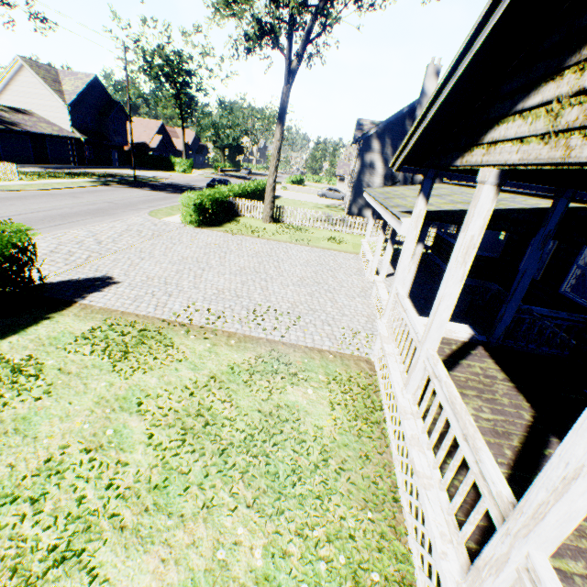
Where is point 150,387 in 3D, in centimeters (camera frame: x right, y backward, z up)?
(-274, -563, -180)

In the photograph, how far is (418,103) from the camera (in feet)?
74.6

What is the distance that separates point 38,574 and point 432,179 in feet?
25.8

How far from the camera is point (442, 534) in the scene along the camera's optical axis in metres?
2.95

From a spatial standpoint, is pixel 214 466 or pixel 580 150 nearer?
pixel 580 150

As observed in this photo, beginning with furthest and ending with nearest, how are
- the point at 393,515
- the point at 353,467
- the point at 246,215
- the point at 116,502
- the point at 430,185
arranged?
the point at 246,215 > the point at 430,185 > the point at 353,467 > the point at 393,515 > the point at 116,502

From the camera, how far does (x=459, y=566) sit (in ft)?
8.84

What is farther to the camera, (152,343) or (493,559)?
(152,343)

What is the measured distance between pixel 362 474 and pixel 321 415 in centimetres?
127

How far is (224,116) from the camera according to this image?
2525 inches

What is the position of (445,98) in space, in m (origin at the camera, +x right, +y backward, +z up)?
(1.94, -3.76, 2.50)

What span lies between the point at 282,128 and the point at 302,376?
1761 centimetres

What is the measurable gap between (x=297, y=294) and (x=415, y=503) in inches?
287

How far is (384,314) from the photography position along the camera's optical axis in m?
6.92

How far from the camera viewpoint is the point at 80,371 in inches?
227

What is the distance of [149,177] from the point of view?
37.1m

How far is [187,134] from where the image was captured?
224 ft

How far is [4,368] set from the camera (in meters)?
5.55

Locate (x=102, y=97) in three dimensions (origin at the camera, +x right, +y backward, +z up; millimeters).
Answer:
(-26877, -41250, 27521)

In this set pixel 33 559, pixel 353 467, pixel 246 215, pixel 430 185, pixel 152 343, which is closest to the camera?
pixel 33 559

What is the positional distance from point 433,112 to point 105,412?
22.7 feet

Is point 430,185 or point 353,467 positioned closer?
point 353,467

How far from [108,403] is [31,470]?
131cm
